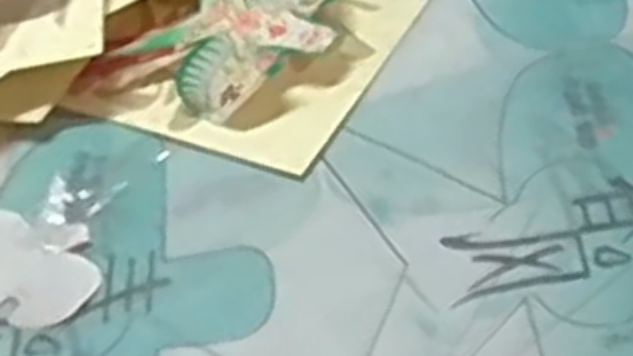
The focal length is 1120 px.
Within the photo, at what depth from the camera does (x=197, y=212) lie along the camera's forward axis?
637 mm

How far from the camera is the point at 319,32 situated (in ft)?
2.259

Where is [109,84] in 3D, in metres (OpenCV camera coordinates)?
(-0.129, -0.060, 0.726)

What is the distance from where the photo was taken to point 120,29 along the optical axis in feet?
2.534

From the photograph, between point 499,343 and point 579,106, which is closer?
point 499,343

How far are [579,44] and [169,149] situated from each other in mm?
255

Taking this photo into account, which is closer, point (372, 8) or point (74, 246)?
point (74, 246)

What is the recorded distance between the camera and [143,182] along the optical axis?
66.0 cm

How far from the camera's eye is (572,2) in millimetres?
700

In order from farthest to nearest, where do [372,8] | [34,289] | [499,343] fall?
[372,8], [34,289], [499,343]

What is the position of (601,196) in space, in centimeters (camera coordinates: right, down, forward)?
(15.3, 1.0, 58.9)

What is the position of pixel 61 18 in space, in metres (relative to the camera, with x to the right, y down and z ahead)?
(-0.153, -0.098, 0.700)

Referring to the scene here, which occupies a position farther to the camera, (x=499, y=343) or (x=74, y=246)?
(x=74, y=246)

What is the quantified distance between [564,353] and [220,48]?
294 mm

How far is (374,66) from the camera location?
688mm

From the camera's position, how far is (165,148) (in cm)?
67.5

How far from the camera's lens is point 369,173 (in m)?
0.632

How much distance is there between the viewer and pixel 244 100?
67.8 centimetres

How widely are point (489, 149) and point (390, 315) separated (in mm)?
122

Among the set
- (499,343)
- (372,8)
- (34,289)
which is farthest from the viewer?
(372,8)

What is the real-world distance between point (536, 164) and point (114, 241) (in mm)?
236

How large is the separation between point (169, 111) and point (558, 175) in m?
0.240

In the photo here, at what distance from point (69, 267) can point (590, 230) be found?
281mm
